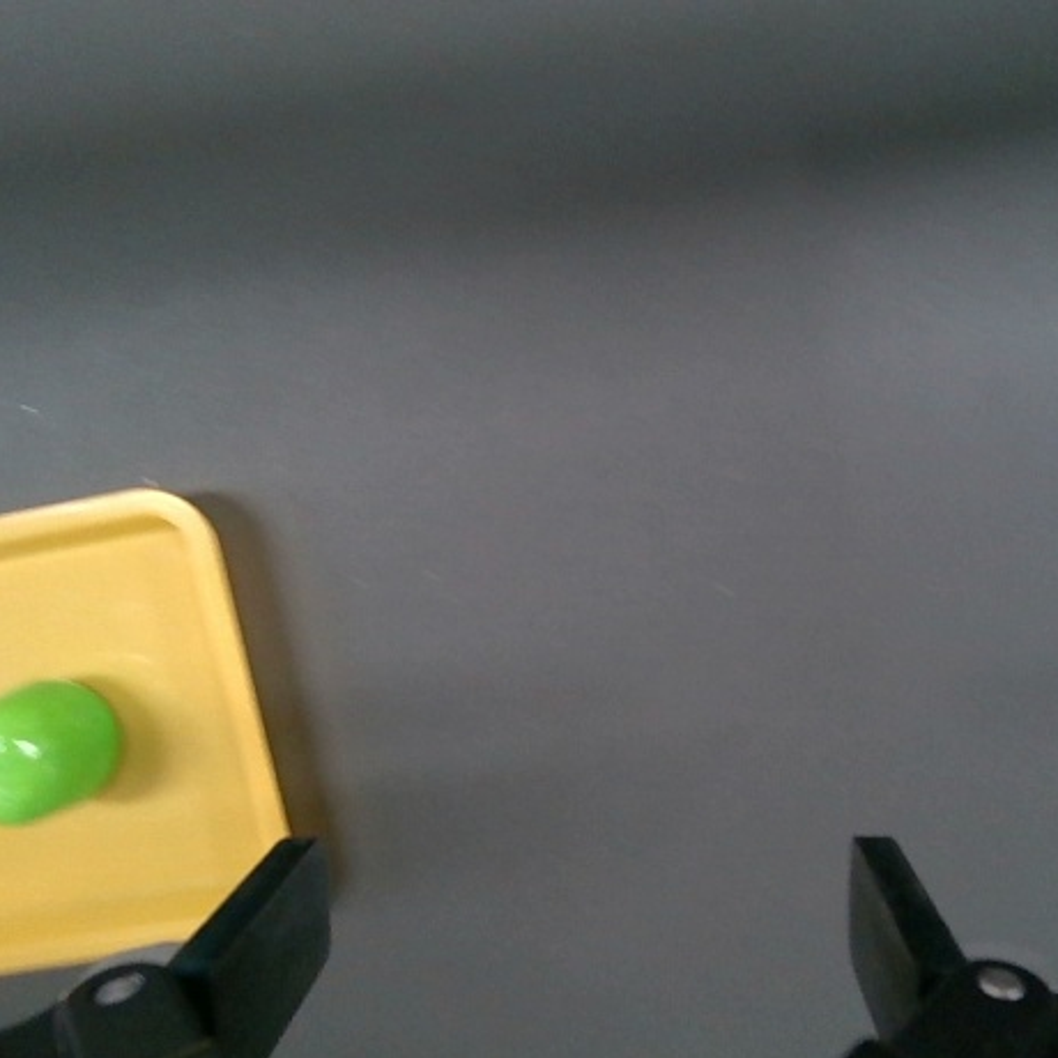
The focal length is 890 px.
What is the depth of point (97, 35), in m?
0.479
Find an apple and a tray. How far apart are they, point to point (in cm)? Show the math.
Apple: pixel (31, 750), depth ≈ 46.8 cm
Tray: pixel (233, 691), depth ≈ 49.3 cm
Offset across the image ≈ 10.2 cm
Depth offset = 49.3 - 46.8 = 2.5 cm
Distance = sqrt(offset across the image^2 + depth offset^2) = sqrt(10.2^2 + 2.5^2) = 10.5 cm
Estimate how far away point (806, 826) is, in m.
0.514
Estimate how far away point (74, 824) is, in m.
0.540
